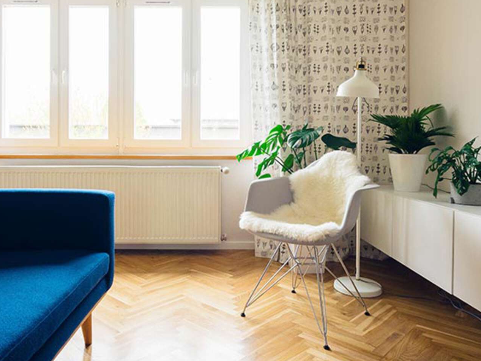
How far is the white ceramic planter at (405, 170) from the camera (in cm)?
230.9
